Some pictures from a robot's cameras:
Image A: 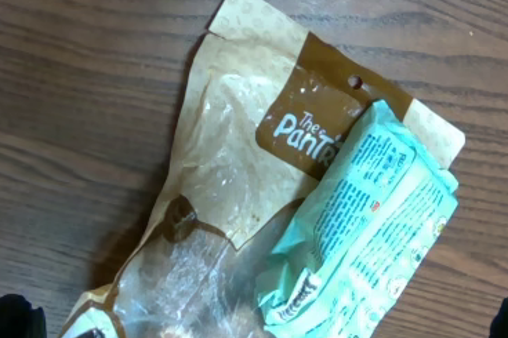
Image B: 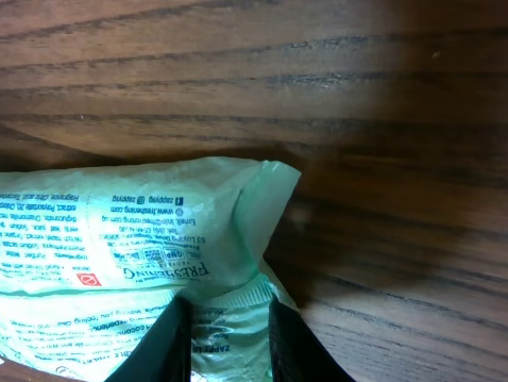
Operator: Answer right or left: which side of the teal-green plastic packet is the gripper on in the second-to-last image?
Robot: Left.
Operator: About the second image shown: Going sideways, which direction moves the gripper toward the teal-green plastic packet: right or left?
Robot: Left.
